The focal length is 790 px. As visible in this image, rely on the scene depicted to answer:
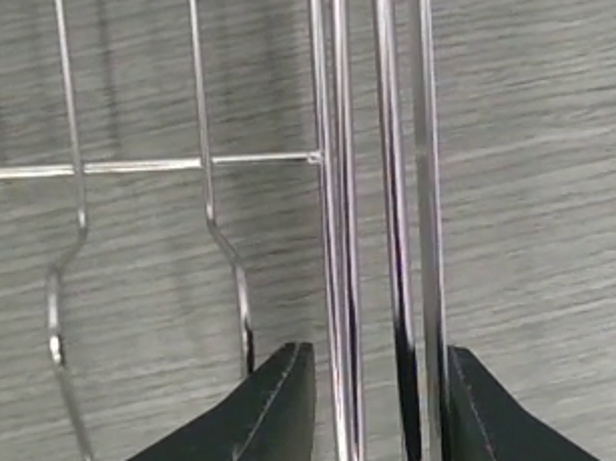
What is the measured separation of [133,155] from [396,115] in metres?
0.071

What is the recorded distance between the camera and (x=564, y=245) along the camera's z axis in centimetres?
21.7

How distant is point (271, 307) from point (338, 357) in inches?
0.91

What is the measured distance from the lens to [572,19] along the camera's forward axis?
0.210 m

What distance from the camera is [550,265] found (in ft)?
0.713

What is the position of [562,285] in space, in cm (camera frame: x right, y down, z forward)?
(7.3, 1.6, 21.8)

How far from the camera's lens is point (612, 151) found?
21.4 centimetres

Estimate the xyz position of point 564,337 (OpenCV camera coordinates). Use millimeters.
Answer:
(74, 31, 220)

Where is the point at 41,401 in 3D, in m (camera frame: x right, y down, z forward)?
(-0.073, 0.048, 0.222)

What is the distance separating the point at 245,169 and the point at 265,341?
4.8 cm

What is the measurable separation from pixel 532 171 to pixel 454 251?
31 mm

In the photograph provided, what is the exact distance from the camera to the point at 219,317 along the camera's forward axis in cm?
22.0

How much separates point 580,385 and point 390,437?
0.058m

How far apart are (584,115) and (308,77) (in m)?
0.077

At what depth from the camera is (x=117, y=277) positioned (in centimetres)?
21.8

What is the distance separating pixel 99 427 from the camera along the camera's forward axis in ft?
0.731

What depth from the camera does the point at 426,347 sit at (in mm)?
219

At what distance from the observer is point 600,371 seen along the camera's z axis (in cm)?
22.1
